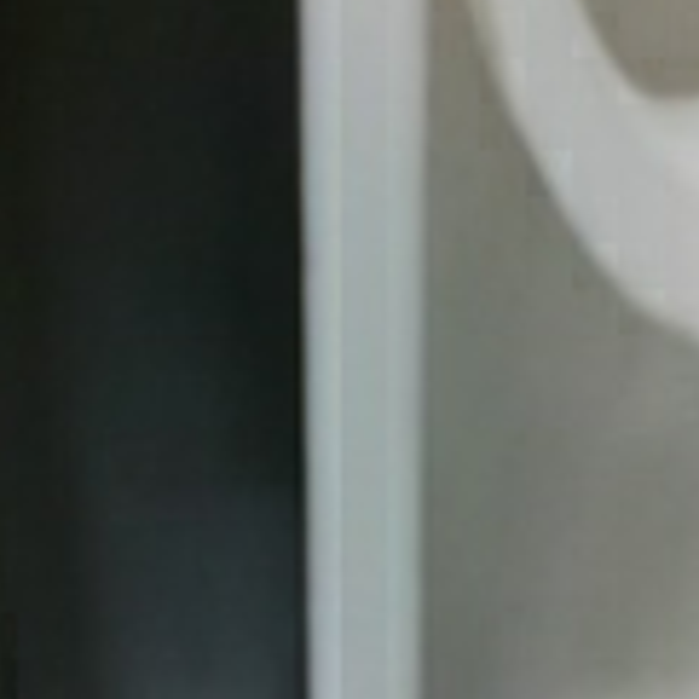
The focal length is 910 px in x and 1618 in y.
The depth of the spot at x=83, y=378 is 11 cm.
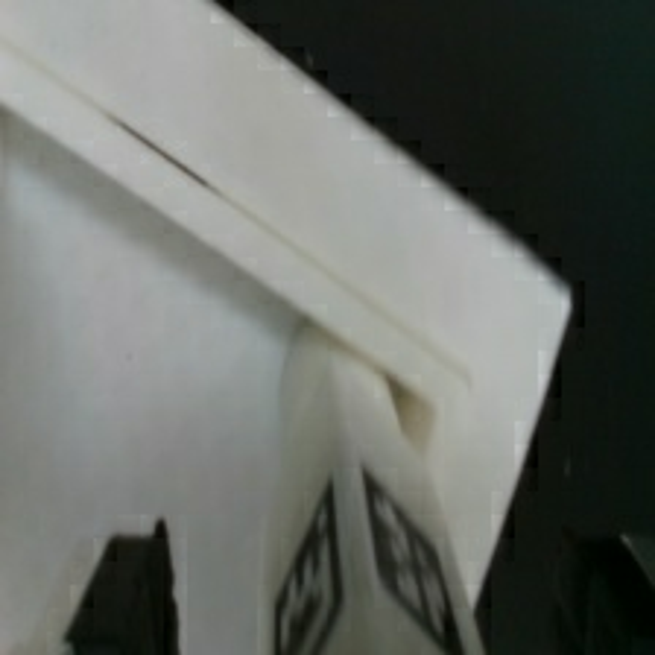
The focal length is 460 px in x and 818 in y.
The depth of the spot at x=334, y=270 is 11 cm.
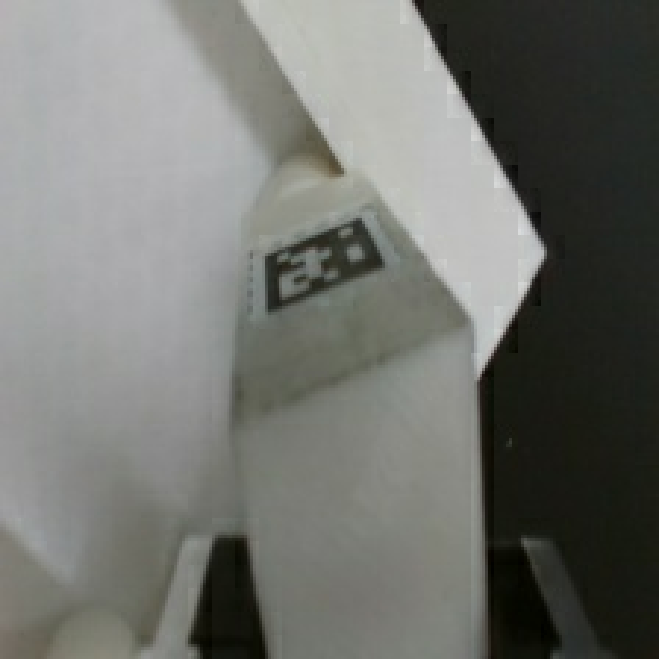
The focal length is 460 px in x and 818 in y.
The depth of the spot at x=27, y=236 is 14 cm.
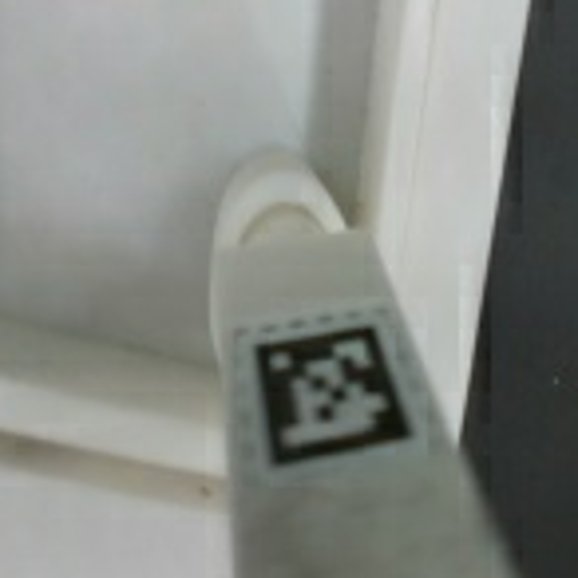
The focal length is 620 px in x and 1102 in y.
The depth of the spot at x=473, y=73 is 14 cm.
